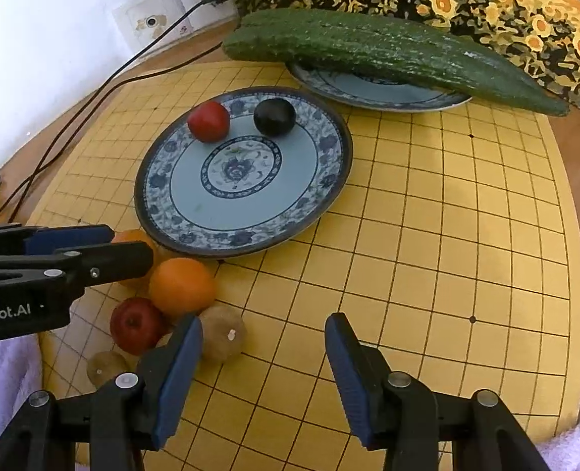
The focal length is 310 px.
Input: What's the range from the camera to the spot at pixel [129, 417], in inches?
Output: 2.3
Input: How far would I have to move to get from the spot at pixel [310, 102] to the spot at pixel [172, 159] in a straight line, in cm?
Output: 11.0
